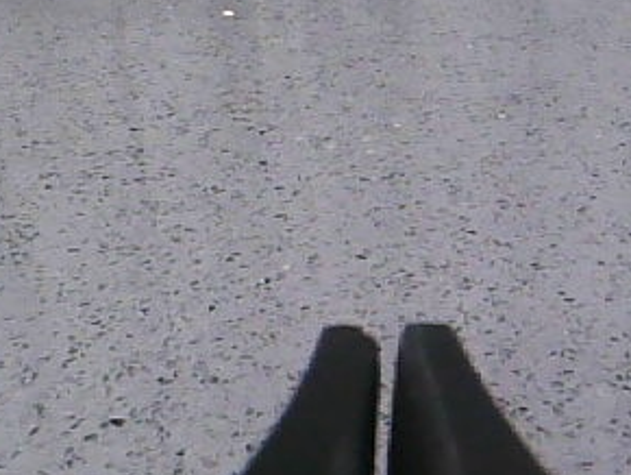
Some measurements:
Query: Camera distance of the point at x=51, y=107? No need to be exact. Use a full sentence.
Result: The range from the camera to the point at x=51, y=107 is 39 cm.
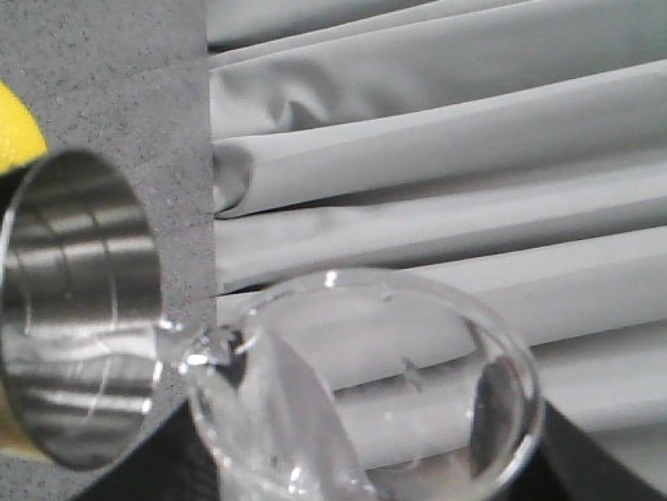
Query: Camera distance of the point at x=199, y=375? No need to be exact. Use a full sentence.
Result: The range from the camera to the point at x=199, y=375 is 11 cm.
